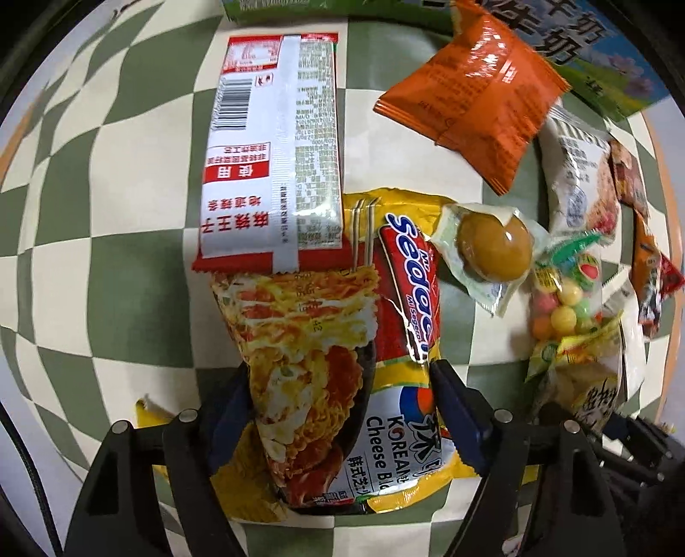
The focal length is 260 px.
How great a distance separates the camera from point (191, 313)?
11.8 centimetres

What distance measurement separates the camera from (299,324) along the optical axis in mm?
90

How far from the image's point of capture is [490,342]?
129 millimetres

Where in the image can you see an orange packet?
(471, 99)

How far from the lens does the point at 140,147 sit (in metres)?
0.107

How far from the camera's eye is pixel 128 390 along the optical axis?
116mm

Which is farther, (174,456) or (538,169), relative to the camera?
(538,169)

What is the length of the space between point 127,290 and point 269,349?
10.5 cm

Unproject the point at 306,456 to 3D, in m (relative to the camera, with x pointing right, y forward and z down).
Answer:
(-0.013, 0.081, 0.061)

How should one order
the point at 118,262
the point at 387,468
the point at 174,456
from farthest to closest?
the point at 118,262
the point at 387,468
the point at 174,456

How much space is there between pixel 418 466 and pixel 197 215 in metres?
0.153

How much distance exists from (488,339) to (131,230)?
0.693ft

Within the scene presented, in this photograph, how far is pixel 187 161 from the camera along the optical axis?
11.2 cm

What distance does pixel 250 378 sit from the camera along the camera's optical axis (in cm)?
8.5

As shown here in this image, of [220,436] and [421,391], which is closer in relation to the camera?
[220,436]

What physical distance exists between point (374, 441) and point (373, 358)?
0.033 m

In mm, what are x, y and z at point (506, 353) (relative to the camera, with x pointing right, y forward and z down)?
(95, 129, 38)

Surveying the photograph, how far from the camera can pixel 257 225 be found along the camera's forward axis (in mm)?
102
